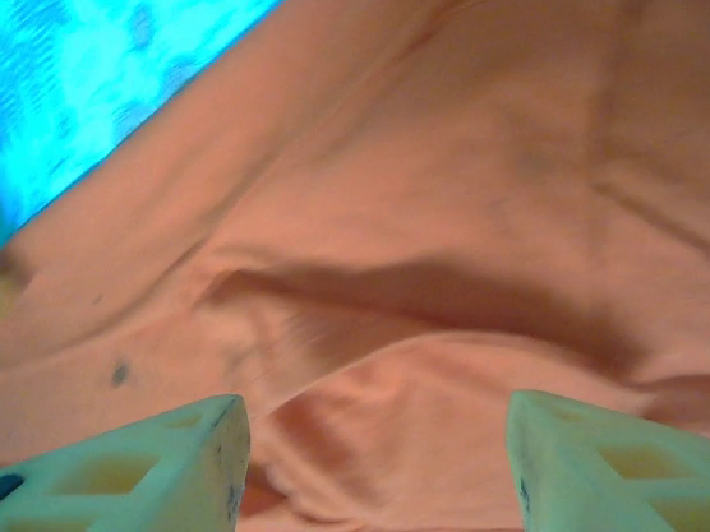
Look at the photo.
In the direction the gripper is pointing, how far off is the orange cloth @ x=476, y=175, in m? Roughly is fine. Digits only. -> 0.09
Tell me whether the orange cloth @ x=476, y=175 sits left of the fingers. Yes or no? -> no
